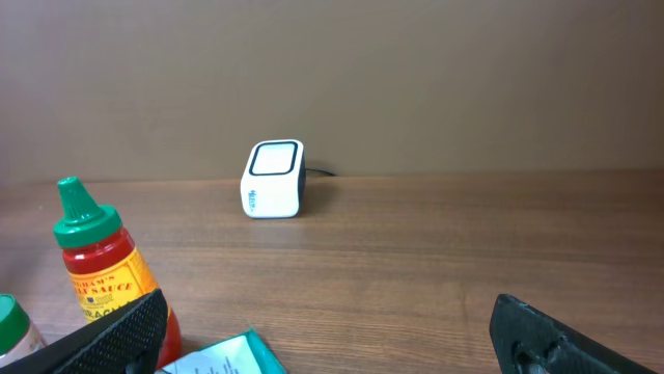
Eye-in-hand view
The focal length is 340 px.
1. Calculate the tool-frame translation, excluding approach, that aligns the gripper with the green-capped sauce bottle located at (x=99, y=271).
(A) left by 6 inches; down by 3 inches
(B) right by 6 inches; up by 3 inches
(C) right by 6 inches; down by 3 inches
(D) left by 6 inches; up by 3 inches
(A)
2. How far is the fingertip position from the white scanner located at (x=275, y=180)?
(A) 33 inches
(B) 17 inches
(B)
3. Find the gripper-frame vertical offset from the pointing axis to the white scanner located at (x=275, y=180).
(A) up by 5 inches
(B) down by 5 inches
(B)
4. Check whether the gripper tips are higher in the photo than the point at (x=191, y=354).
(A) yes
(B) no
(A)
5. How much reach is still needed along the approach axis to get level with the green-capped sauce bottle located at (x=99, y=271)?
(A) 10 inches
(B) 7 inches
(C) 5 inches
(C)
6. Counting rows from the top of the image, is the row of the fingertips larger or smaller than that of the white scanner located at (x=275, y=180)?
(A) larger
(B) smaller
(A)
